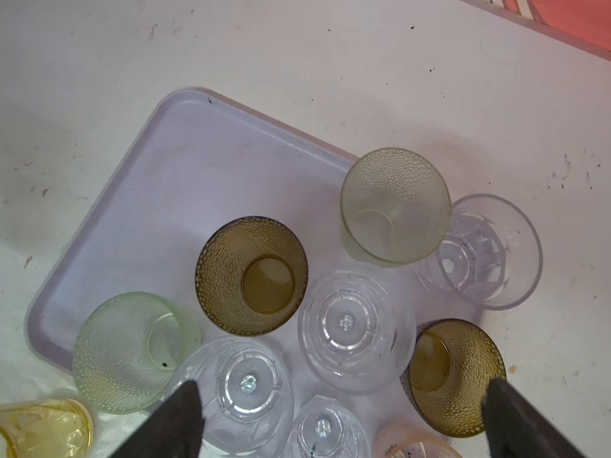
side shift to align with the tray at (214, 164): left by 0.136 meters
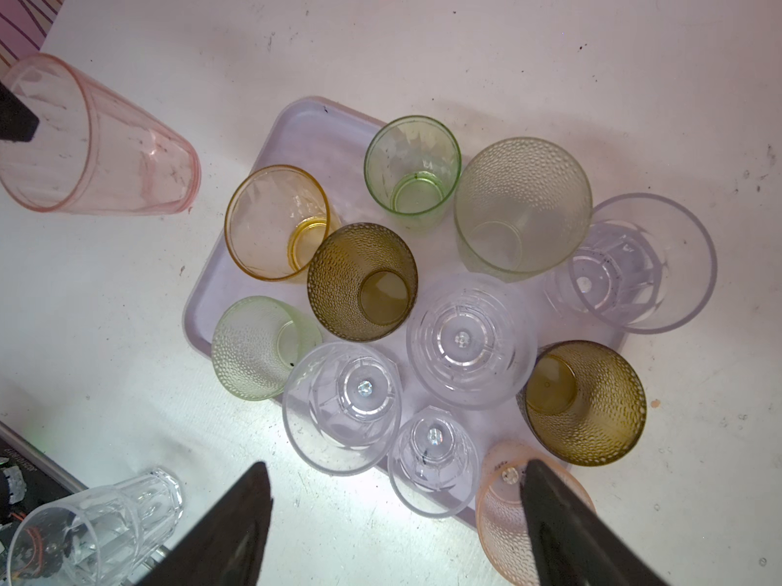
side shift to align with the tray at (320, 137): left by 0.082 meters
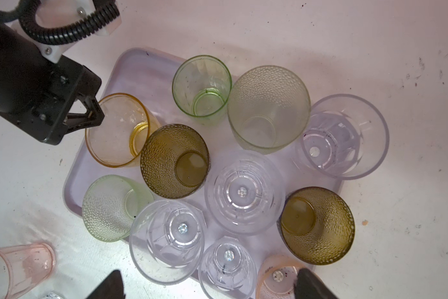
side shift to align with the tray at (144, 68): left by 0.111 meters
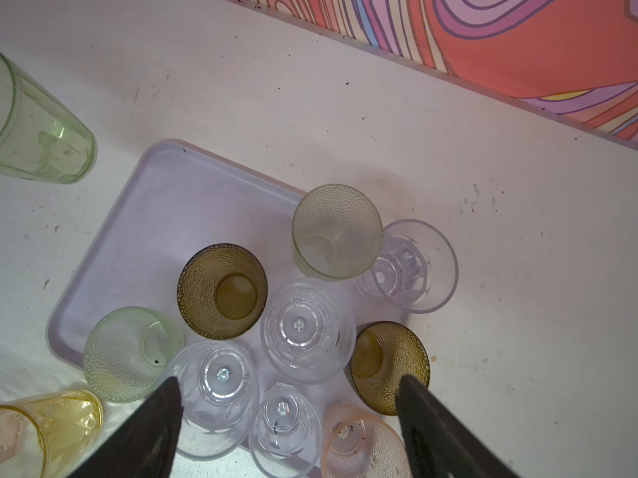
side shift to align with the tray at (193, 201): left by 0.126 meters
